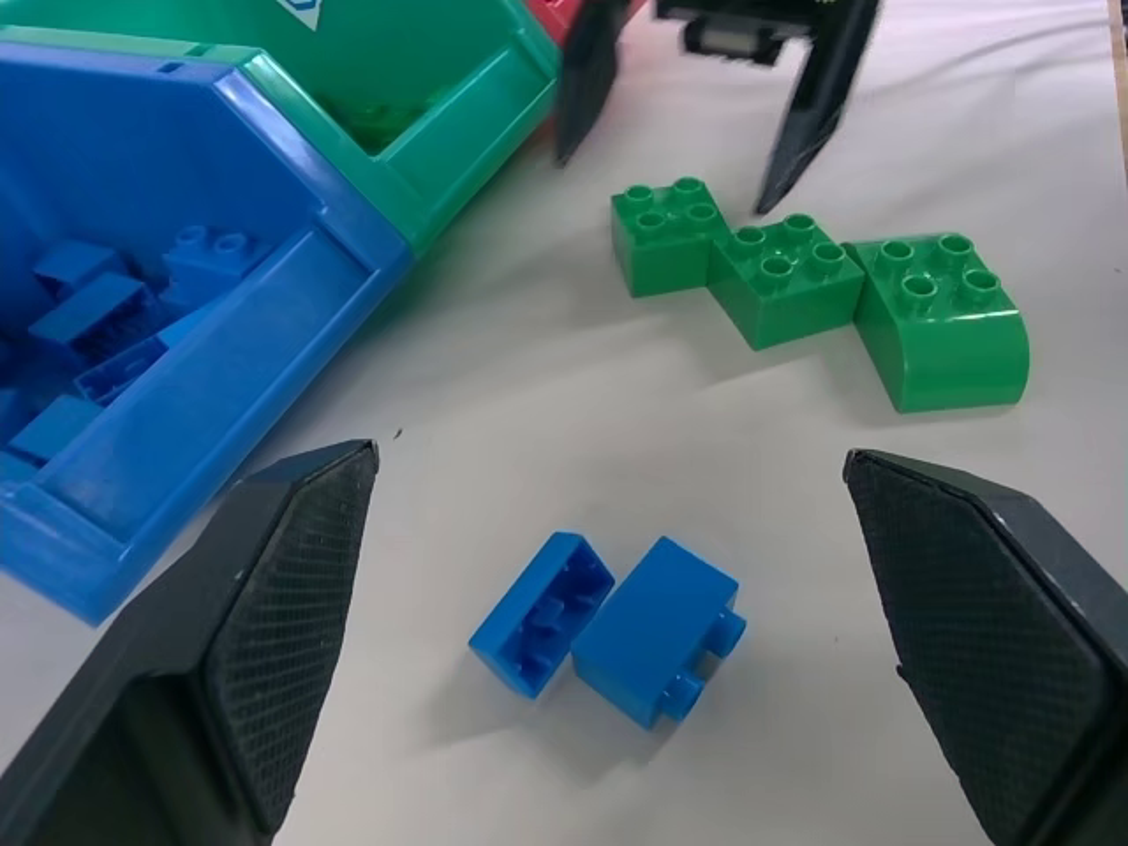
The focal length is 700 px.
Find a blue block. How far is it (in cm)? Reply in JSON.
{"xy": [672, 615], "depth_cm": 13.5}
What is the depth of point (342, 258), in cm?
18.6
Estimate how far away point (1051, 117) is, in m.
0.262
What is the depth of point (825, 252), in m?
0.200
